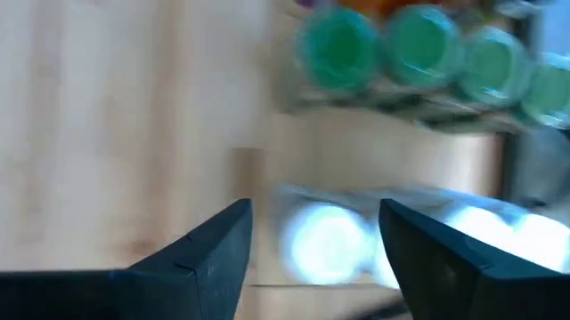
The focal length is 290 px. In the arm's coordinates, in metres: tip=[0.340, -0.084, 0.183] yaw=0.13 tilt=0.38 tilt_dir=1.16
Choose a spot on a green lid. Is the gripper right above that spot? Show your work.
Green lid: pixel (424, 44)
Going straight down, the gripper lands at: (269, 175)
Gap right in the image ≈ 0.072 m
Gap up in the image ≈ 0.080 m
Image right, in the arm's axes = (cos(yaw), sin(yaw)) = (cos(0.13), sin(0.13)) = (0.992, 0.130)
Image up, in the arm's axes = (-sin(yaw), cos(yaw)) = (-0.130, 0.992)
Move = gap right * image right + gap up * image up = 0.072 * (0.992, 0.130) + 0.080 * (-0.130, 0.992) = (0.061, 0.089) m
New position = tip + move = (0.340, -0.084) + (0.061, 0.089) = (0.401, 0.005) m
Length of the move = sqrt(0.061^2 + 0.089^2) = 0.108 m
Lined up (within 0.02 m)? 0.108 >= 0.02, so no
